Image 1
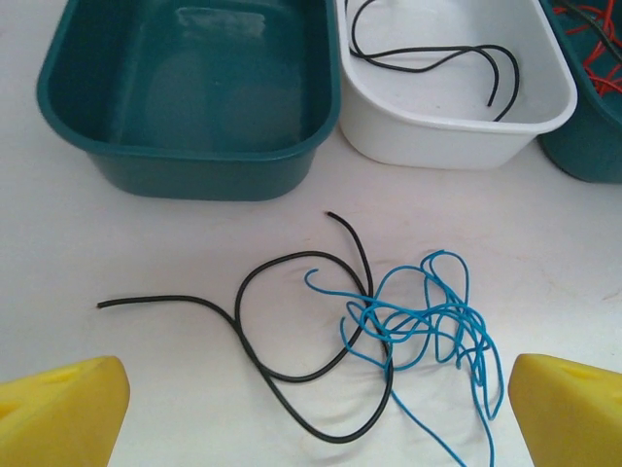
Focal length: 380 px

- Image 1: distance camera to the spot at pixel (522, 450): 211 mm
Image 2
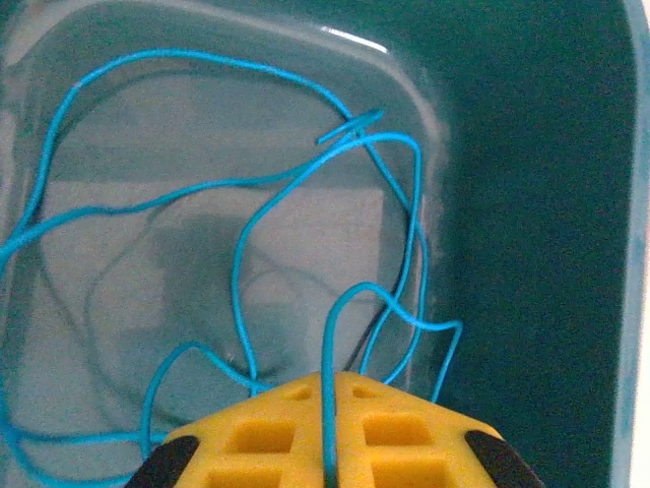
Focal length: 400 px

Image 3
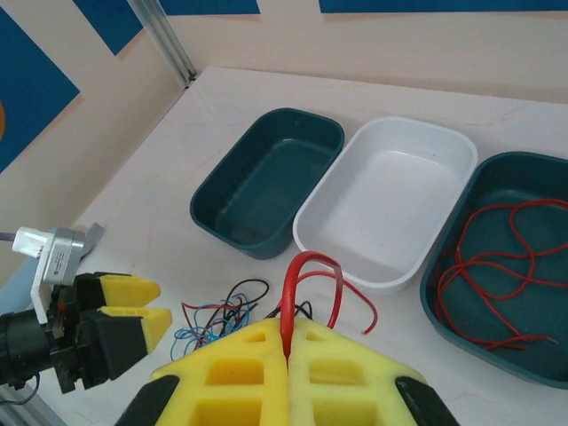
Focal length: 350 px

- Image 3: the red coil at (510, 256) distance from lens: 408 mm
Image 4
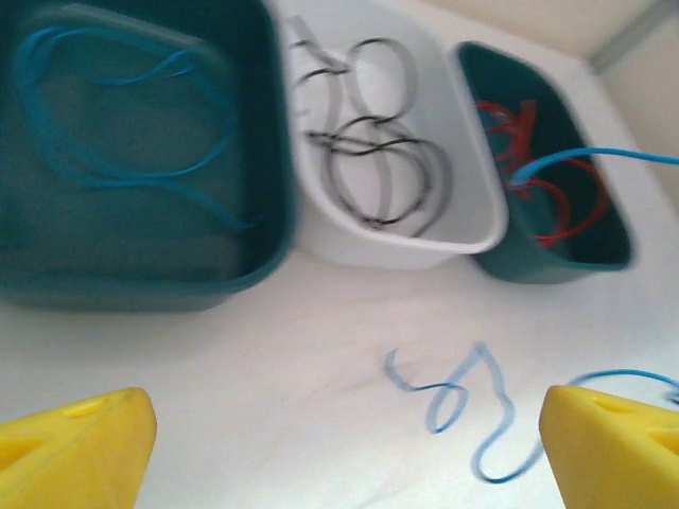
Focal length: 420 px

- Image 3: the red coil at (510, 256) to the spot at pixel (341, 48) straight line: 437 mm
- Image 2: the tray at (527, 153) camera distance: 113 mm
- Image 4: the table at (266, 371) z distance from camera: 242 mm
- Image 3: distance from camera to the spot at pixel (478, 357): 354 mm
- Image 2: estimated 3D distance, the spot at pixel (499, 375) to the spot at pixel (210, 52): 128 mm
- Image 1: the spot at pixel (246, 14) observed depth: 341 mm
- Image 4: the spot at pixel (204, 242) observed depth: 256 mm
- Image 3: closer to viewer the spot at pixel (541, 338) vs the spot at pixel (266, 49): The spot at pixel (541, 338)
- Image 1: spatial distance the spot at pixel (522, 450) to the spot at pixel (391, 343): 92 mm
